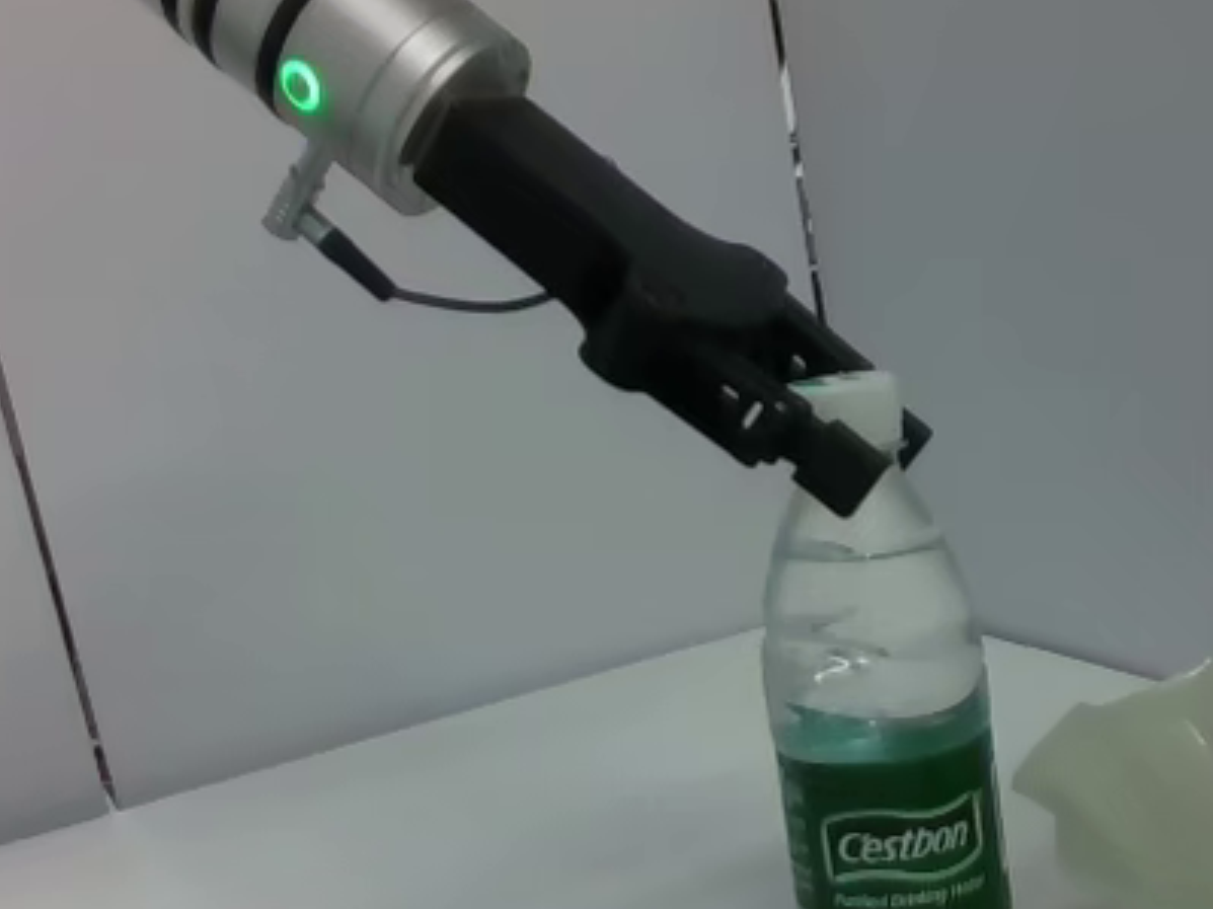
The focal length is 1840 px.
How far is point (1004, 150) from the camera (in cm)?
78.8
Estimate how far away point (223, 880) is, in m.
0.721
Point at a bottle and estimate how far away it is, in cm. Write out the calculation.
Location: (874, 655)
Edge pixels: (782, 778), (992, 748)
Size in pixels = √((992 − 782)² + (778 − 748)²) = 212 px
Physical size ≈ 5.6 cm
Depth = focal length × physical size ÷ size in pixels = 1840 × 5.6 ÷ 212 = 48.6 cm
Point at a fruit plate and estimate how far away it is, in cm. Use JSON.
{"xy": [1205, 794], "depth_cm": 57.8}
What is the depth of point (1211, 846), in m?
0.565
